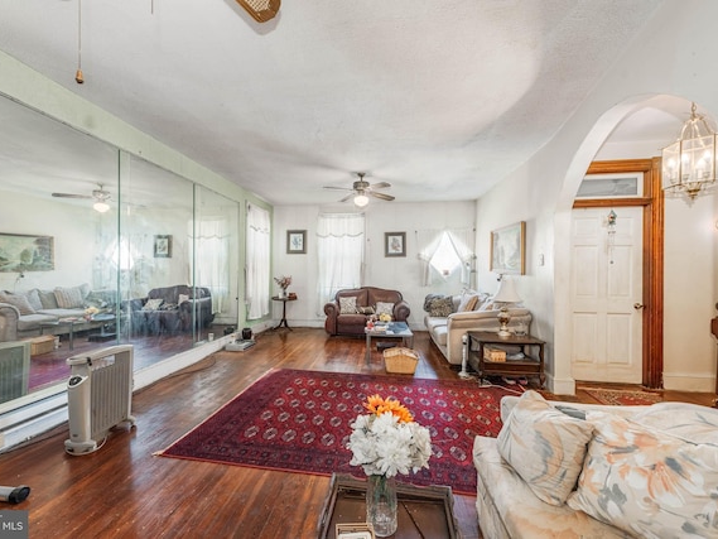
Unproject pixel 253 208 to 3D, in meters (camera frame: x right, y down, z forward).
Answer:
(-2.06, -1.17, 6.06)

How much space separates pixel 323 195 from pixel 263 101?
3.38 m

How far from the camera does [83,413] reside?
215 cm

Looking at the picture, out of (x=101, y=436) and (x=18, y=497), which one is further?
(x=101, y=436)

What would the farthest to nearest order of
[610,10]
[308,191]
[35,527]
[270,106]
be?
[308,191] > [270,106] > [610,10] > [35,527]

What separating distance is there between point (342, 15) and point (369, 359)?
150 inches

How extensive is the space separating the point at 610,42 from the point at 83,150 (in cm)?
413

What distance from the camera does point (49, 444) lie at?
2.24 metres

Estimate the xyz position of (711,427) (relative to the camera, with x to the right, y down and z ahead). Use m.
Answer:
(1.17, 0.53, 1.12)

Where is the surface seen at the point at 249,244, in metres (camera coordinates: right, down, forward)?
(-2.08, -0.47, 5.91)

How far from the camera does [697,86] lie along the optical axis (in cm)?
162

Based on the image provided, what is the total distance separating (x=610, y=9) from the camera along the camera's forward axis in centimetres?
185

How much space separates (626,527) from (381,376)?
116 inches

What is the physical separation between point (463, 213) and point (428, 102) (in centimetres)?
429

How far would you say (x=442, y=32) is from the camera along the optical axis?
1976mm

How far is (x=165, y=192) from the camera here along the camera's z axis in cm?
378

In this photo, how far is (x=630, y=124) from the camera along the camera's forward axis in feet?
10.6

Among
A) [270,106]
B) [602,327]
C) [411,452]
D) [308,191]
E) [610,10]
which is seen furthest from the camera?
[308,191]

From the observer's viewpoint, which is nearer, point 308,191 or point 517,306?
point 517,306

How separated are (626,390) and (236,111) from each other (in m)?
4.94

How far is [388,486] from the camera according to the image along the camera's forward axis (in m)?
1.08

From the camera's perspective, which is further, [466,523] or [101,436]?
[101,436]

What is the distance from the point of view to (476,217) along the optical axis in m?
6.67
